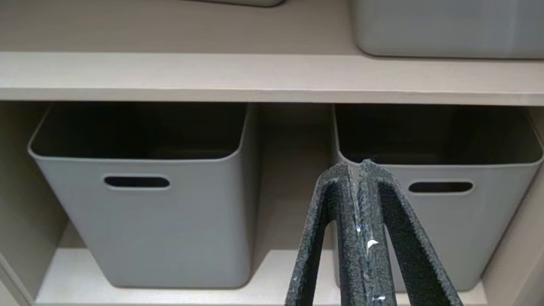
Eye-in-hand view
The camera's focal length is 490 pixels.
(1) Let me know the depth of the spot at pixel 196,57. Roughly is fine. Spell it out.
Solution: fifty-five centimetres
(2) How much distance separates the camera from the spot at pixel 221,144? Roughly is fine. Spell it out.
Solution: ninety-one centimetres
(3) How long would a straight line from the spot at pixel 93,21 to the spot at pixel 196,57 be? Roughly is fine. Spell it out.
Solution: fifteen centimetres
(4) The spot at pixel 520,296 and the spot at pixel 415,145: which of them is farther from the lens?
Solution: the spot at pixel 415,145
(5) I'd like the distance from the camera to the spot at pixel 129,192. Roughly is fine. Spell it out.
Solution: sixty-three centimetres
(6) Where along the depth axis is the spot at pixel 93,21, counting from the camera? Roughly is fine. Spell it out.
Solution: sixty-one centimetres
